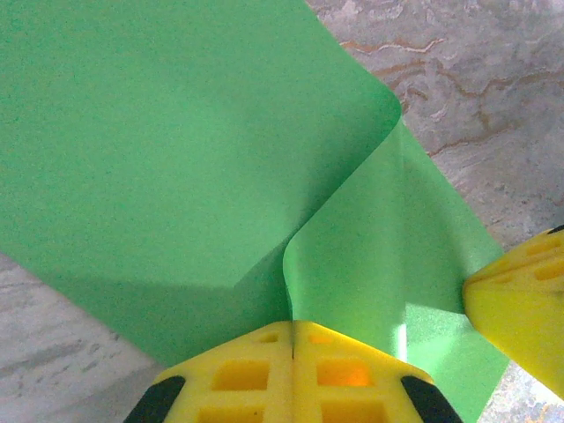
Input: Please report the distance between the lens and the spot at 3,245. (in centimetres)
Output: Approx. 7.3 centimetres.
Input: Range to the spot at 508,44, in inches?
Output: Approx. 5.1 inches.
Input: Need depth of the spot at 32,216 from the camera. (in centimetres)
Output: Approx. 7.5 centimetres.
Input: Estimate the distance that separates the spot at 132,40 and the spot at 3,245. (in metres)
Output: Approx. 0.054 metres.
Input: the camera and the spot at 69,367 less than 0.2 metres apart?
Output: Yep.
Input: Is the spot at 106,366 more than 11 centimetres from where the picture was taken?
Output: Nope.
